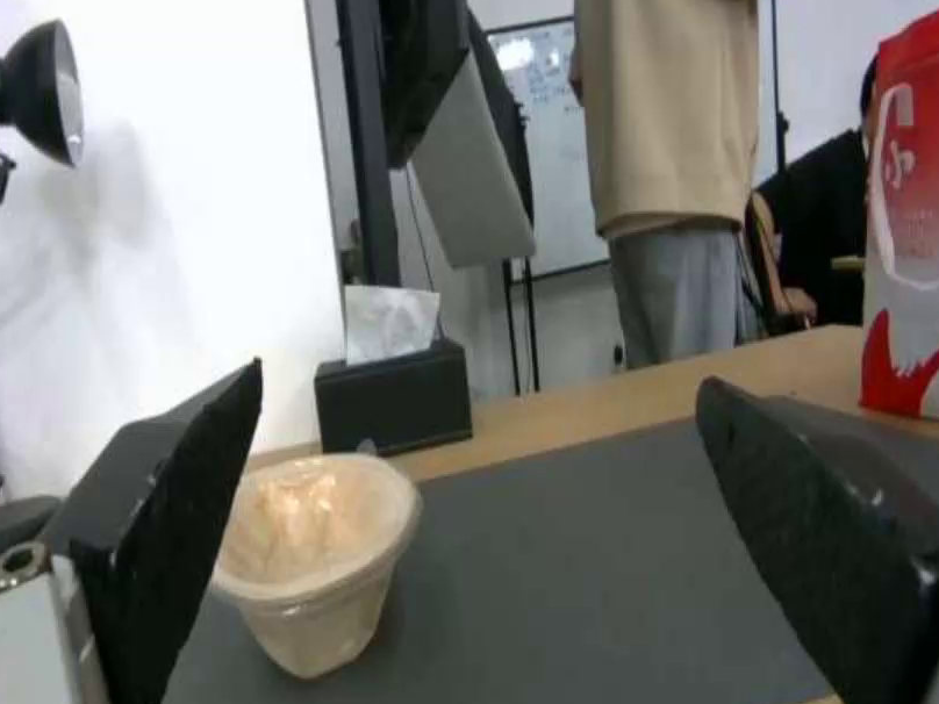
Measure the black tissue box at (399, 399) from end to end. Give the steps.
True size ~ 19.6 cm
Opposite edges: (318, 417), (467, 386)
Size in pixels = sqrt((467 - 318)**2 + (417 - 386)**2) = 152 px
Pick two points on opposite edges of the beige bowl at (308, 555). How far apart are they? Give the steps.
True size ~ 16.4 cm
Opposite edges: (269, 655), (347, 456)
Size in pixels = sqrt((347 - 269)**2 + (655 - 456)**2) = 214 px
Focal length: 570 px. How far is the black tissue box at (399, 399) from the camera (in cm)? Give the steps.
Depth = focal length * true size / size in pixels = 570 * 19.6 / 152 = 73.5 cm
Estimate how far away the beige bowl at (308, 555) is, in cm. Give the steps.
Depth = focal length * true size / size in pixels = 570 * 16.4 / 214 = 43.7 cm
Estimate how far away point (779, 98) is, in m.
3.201
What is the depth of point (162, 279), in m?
0.843
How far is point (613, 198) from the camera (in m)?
1.325
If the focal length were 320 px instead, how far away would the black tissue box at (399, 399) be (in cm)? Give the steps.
Depth = focal length * true size / size in pixels = 320 * 19.6 / 152 = 41.3 cm
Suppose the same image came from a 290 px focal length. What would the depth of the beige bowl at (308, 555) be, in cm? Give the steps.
Depth = focal length * true size / size in pixels = 290 * 16.4 / 214 = 22.2 cm
